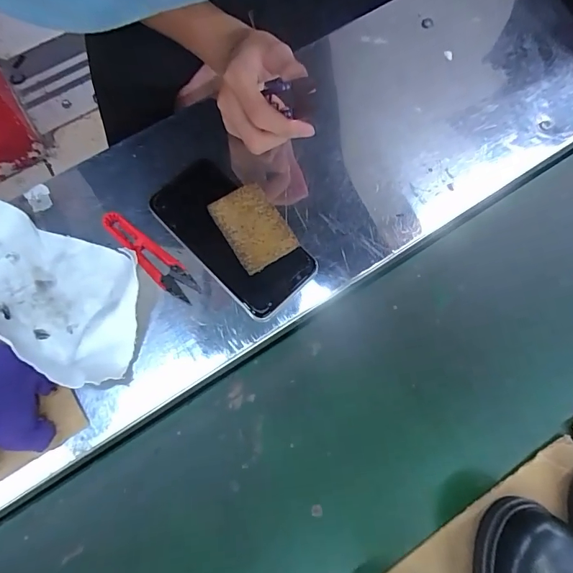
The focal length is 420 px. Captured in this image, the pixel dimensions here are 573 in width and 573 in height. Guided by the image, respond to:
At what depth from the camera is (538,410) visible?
357 millimetres

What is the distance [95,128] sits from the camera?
3.967ft

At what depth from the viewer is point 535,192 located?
1.346 feet

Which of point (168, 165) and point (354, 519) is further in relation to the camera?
point (168, 165)

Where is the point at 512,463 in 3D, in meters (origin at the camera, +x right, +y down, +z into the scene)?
(0.185, 0.145, 0.344)

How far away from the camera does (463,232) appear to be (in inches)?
15.59

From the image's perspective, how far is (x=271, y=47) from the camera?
1.124ft

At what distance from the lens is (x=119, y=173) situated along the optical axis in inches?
14.93

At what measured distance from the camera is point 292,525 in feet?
1.087

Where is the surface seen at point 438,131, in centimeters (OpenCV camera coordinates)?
(14.2, -14.6, 39.5)

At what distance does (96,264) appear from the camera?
13.83 inches

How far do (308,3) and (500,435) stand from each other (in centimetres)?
53.8

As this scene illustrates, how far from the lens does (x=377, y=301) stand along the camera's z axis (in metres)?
0.377

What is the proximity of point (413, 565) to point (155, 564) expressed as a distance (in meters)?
0.198

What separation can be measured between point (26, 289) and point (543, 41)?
53.2cm

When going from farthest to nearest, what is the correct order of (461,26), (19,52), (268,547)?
1. (19,52)
2. (461,26)
3. (268,547)

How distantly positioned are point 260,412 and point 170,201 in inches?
7.76

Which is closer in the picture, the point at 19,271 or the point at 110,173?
the point at 19,271

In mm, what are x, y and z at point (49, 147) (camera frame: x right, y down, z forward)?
(-682, -401, 1209)

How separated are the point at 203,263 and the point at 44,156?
1.106 meters

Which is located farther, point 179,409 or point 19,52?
point 19,52

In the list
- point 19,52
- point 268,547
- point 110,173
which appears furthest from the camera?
point 19,52

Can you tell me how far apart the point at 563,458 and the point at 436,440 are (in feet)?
0.335
